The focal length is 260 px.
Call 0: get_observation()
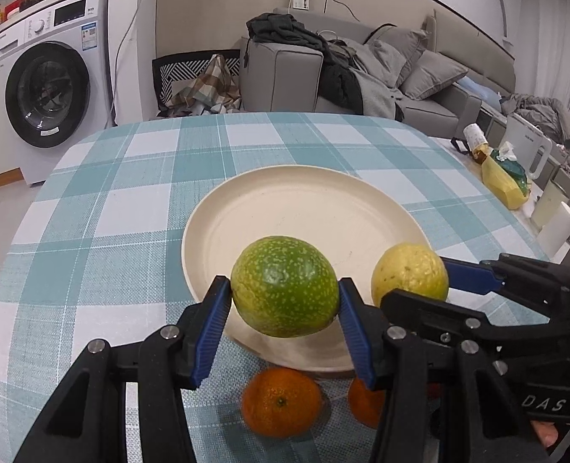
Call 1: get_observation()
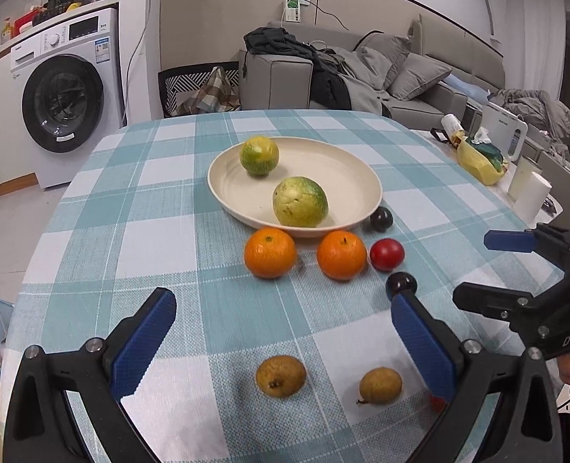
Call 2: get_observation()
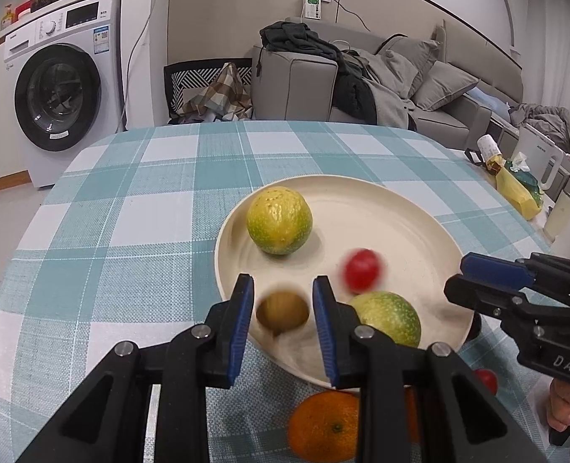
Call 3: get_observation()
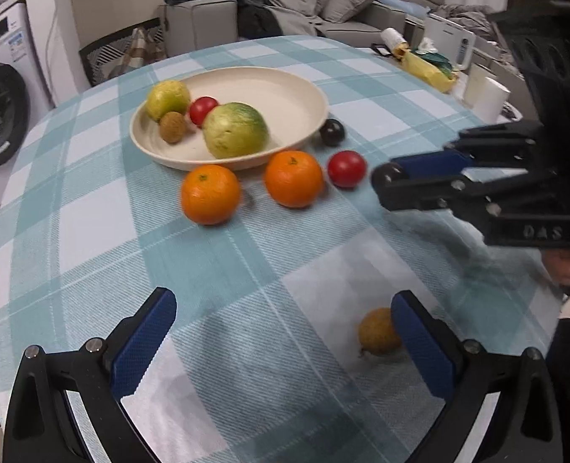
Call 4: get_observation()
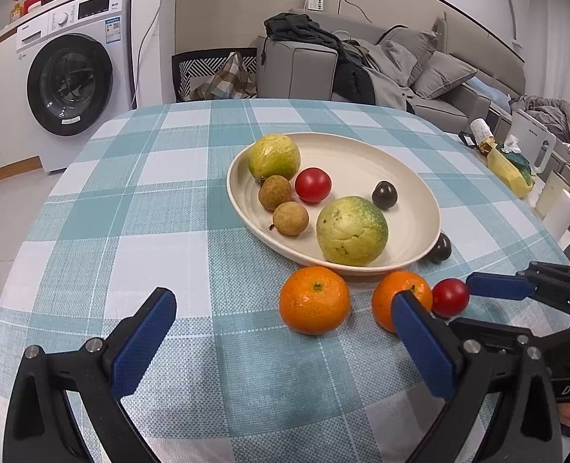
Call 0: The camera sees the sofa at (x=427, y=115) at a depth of 108.3 cm.
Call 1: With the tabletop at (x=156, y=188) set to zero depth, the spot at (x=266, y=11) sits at 90.7 cm.
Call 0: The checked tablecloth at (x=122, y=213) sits 21.8 cm from the camera.
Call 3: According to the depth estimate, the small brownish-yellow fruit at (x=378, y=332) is 11.7 cm from the camera.
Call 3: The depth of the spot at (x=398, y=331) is 10.1 cm.
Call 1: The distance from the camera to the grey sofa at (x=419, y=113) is 120.2 cm.
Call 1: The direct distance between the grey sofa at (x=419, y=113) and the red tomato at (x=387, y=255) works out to 138.1 cm.
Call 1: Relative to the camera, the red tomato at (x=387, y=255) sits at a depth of 20.6 cm.
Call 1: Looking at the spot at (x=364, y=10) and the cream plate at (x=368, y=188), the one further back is the spot at (x=364, y=10).
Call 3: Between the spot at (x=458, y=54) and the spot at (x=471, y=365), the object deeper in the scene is the spot at (x=458, y=54).
